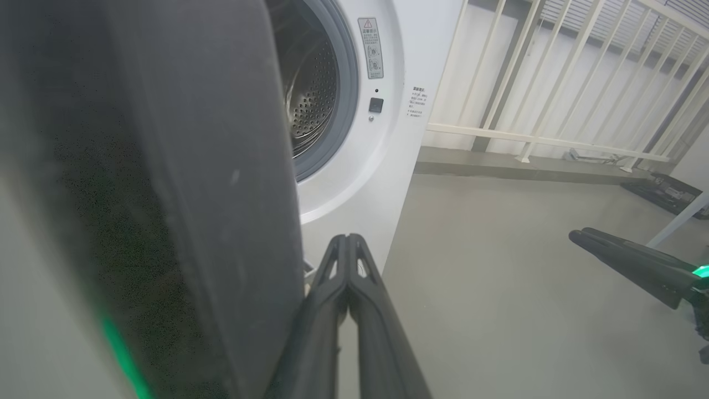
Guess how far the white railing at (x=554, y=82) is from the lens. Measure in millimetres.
1472 millimetres
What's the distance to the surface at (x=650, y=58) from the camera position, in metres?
1.540 metres
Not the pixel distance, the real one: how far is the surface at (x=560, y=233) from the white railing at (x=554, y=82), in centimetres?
88.8 centimetres
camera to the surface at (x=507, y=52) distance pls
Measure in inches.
50.9 inches
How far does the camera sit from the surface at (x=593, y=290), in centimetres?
82.9 centimetres
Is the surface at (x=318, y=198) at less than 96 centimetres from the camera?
Yes
